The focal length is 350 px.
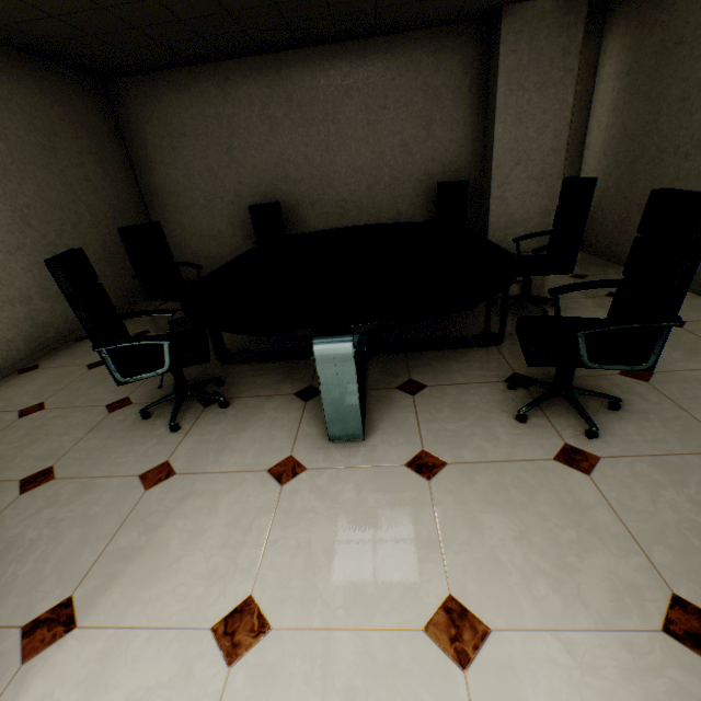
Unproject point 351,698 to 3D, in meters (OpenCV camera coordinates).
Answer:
(0.00, 1.04, 1.05)

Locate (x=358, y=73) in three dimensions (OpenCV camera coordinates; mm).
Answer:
(114, -3828, 4852)

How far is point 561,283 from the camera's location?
4148 millimetres

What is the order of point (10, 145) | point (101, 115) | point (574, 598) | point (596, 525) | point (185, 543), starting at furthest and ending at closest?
point (101, 115) > point (10, 145) > point (185, 543) > point (596, 525) > point (574, 598)

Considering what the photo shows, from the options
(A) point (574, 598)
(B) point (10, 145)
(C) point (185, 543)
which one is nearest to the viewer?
(A) point (574, 598)

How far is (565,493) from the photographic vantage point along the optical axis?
62.9 inches

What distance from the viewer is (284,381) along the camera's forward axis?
2773mm

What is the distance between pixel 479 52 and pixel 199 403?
5.61 metres

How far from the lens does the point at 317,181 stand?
5.48m

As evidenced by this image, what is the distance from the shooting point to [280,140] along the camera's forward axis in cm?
526

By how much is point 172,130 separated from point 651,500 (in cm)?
676

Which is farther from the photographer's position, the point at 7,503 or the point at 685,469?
the point at 7,503

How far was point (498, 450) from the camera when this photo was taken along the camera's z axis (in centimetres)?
188

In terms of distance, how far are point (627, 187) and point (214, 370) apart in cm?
519

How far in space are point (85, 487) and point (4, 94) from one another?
4.37m

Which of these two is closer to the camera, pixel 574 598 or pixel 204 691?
pixel 204 691

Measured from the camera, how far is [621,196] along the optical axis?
4.38m

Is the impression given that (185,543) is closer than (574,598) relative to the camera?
No

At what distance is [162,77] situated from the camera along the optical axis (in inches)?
196

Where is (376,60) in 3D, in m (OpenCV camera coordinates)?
(0.35, -3.95, 4.77)

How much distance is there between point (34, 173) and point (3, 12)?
1.38m

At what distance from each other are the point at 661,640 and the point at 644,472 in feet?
2.53

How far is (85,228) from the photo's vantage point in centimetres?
455
